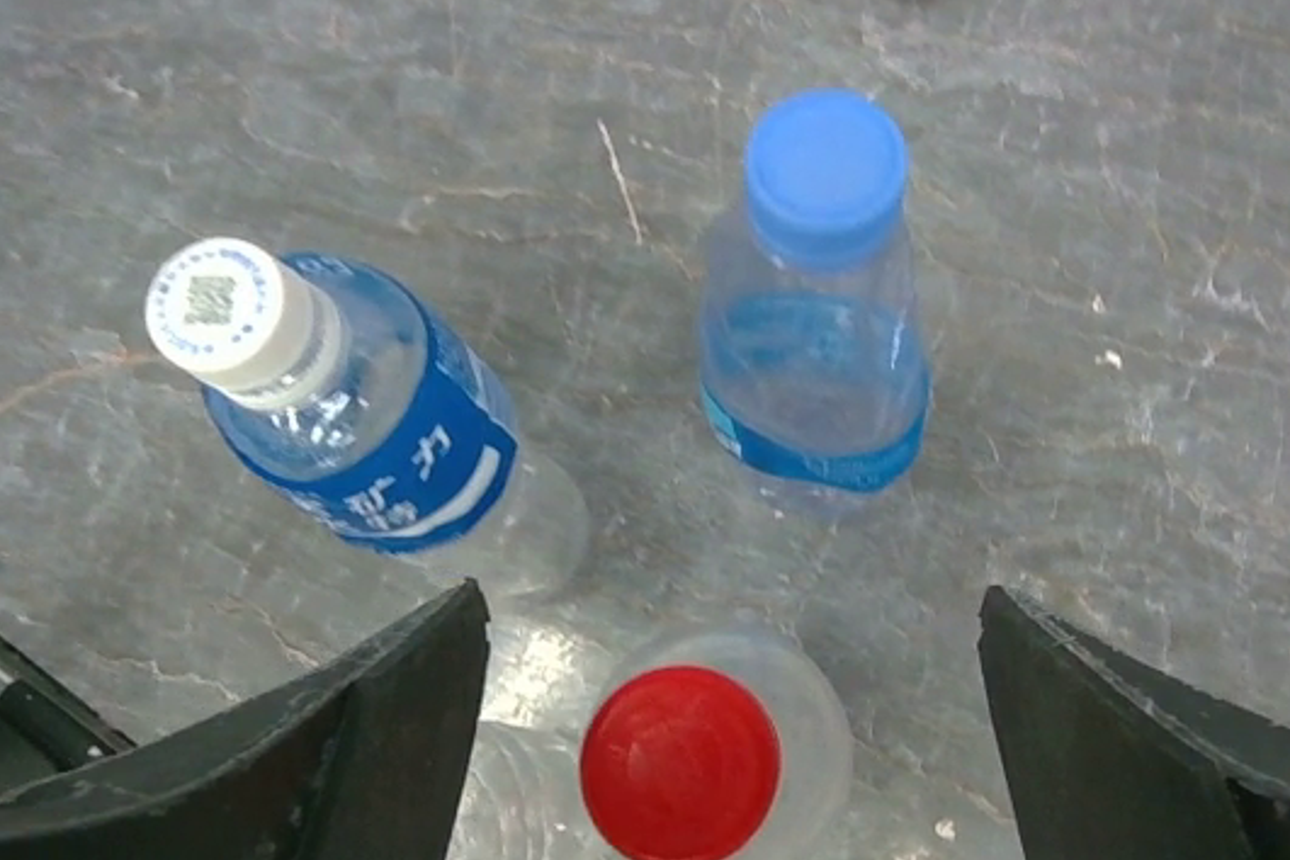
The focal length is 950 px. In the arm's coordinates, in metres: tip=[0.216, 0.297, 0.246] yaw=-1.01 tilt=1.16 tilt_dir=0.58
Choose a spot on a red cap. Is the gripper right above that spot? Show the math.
Red cap: pixel (681, 749)
Spot straight below the gripper: (776, 705)
Offset right in the image ≈ -0.008 m
Offset up in the image ≈ -0.021 m
Image right, in the arm's axes = (cos(yaw), sin(yaw)) = (cos(-1.01), sin(-1.01)) = (0.532, -0.847)
Image up, in the arm's axes = (-sin(yaw), cos(yaw)) = (0.847, 0.532)
Move = offset right × image right + offset up × image up = -0.008 × (0.532, -0.847) + (-0.021) × (0.847, 0.532) = (-0.022, -0.004) m
Goal = tip + move = (0.216, 0.297) + (-0.022, -0.004) = (0.194, 0.293) m
Distance to move = √((-0.022)² + (-0.004)²) = 0.022 m
Lined up (within 0.02 m)? 0.022 ≥ 0.02, so no
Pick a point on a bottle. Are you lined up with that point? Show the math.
Bottle: pixel (815, 377)
Spot straight below the gripper: (776, 705)
Offset right in the image ≈ 0.016 m
Offset up in the image ≈ 0.071 m
Image right, in the arm's axes = (cos(yaw), sin(yaw)) = (cos(-1.01), sin(-1.01)) = (0.532, -0.847)
Image up, in the arm's axes = (-sin(yaw), cos(yaw)) = (0.847, 0.532)
Move = offset right × image right + offset up × image up = 0.016 × (0.532, -0.847) + 0.071 × (0.847, 0.532) = (0.069, 0.024) m
Goal = tip + move = (0.216, 0.297) + (0.069, 0.024) = (0.285, 0.321) m
Distance to move = √(0.069² + 0.024²) = 0.073 m
Lined up (within 0.02 m)? 0.073 ≥ 0.02, so no
